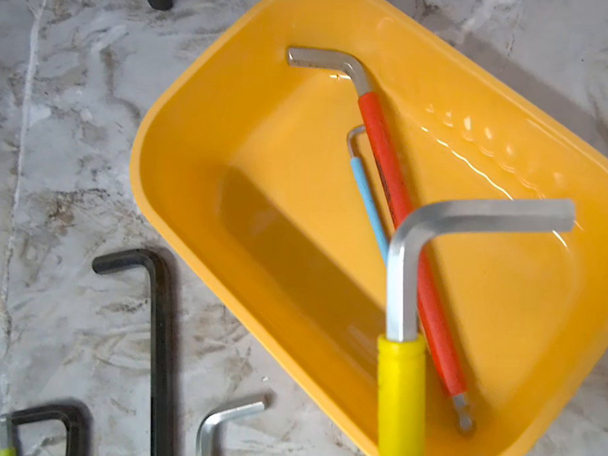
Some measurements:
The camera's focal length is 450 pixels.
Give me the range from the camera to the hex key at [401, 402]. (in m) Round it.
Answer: Around 0.08 m.
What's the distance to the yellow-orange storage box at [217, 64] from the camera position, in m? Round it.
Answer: Its depth is about 0.27 m.
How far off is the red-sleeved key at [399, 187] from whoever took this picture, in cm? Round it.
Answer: Estimated at 26 cm.
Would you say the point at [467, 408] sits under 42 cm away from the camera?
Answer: Yes
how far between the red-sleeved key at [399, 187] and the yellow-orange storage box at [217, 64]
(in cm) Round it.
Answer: Roughly 12 cm.
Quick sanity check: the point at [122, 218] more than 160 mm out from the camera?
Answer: Yes
